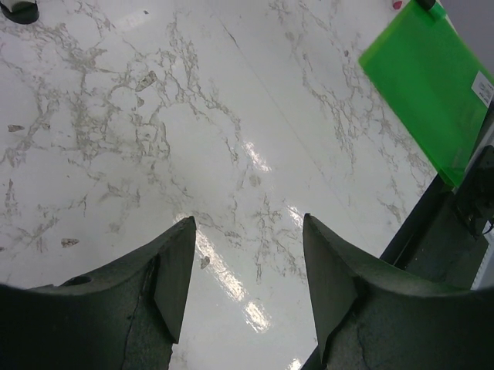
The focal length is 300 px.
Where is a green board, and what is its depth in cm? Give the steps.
Pixel: (419, 65)
Edge pixels: (390, 23), (475, 139)
Size in the image = √((475 − 390)² + (139 − 23)²) = 144 px
Real size ≈ 24.9 cm
Depth = focal length × real size ÷ size in the image = 300 × 24.9 ÷ 144 = 51.9 cm
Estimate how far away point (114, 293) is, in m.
0.063
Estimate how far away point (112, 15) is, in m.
0.265
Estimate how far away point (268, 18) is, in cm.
35.7
